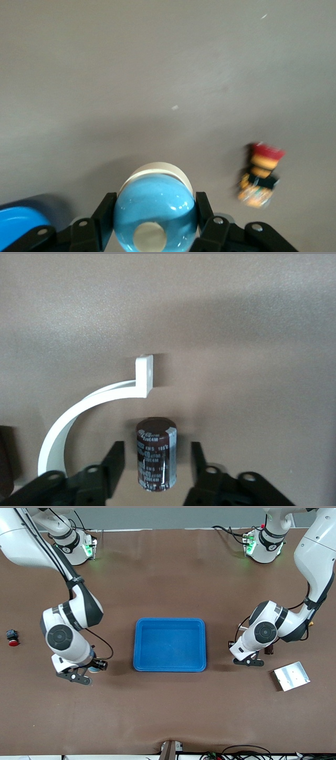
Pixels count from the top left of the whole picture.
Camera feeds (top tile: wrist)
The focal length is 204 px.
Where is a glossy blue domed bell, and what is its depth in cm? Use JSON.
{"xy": [154, 212], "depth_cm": 11.9}
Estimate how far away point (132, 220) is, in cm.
12.1
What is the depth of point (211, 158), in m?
0.278
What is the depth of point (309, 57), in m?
0.274
